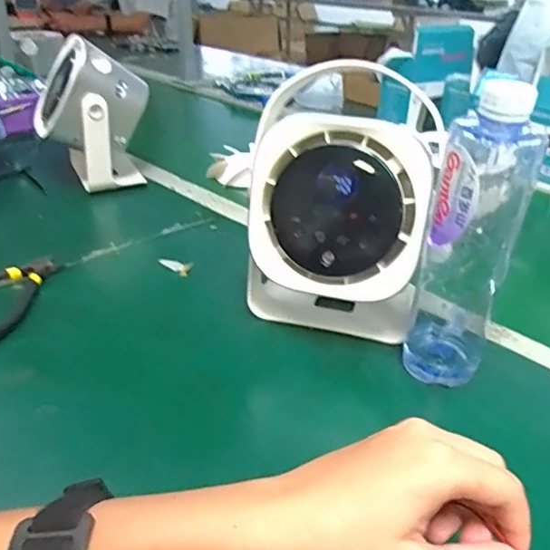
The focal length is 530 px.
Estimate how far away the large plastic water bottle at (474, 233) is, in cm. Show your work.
Edges: (517, 79), (422, 381)
Physical span ≈ 23.7 cm
Span in the image = √((517 − 422)² + (381 − 79)²) = 317 px
Distance from the camera = focal length × physical span / span in the image = 530 × 23.7 / 317 = 39.6 cm
